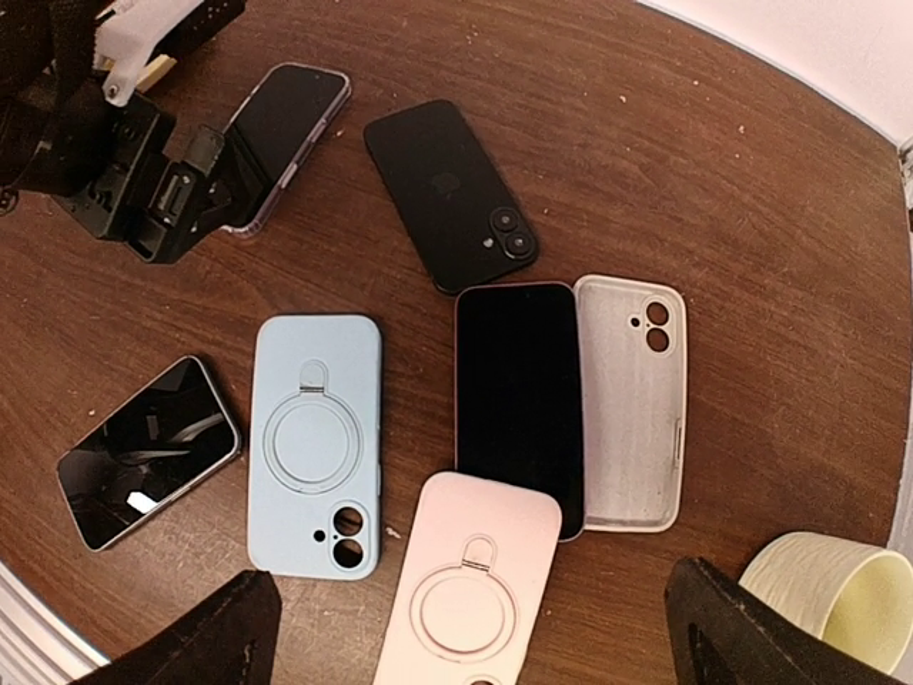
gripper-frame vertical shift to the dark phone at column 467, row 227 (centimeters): up 3.1
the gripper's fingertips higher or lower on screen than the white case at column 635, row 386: lower
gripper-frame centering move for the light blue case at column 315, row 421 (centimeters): left 8.4 / down 5.8
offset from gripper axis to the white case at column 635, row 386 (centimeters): right 10.1 / down 5.0
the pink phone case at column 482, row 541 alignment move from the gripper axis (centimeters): right 0.8 / down 10.2
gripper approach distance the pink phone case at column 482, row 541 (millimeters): 110
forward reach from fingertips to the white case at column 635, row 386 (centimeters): 18.1
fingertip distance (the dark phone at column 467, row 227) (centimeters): 24.1
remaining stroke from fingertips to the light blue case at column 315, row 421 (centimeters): 15.5
